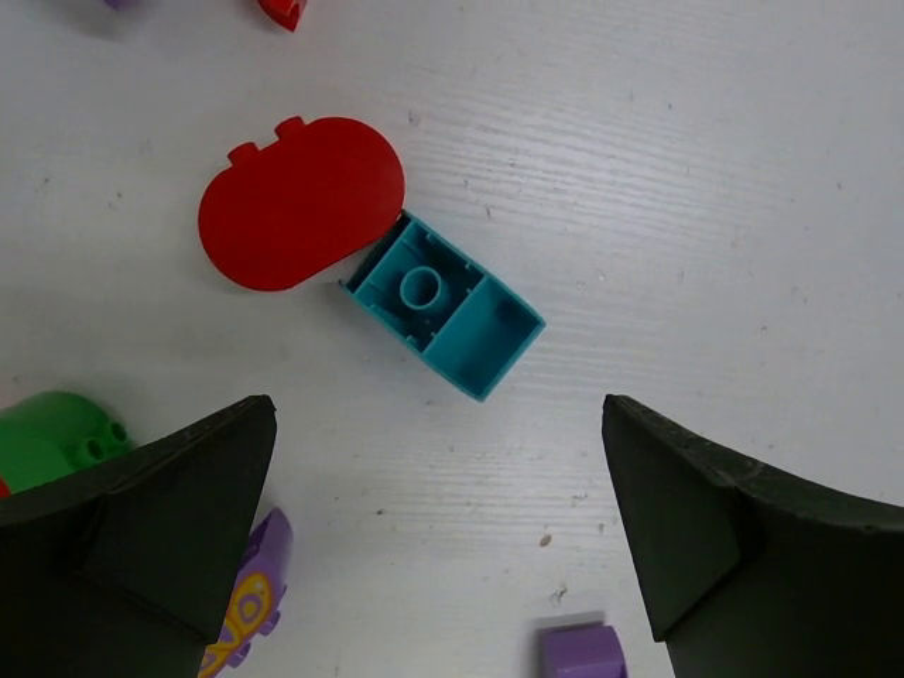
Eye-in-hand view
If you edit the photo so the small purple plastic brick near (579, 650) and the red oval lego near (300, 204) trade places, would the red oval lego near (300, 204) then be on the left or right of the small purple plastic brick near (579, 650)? right
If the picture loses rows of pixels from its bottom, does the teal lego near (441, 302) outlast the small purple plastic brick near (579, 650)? yes
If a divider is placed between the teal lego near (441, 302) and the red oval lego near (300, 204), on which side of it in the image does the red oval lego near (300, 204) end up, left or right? left
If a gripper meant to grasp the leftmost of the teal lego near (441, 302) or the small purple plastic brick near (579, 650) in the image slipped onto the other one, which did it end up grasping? the small purple plastic brick
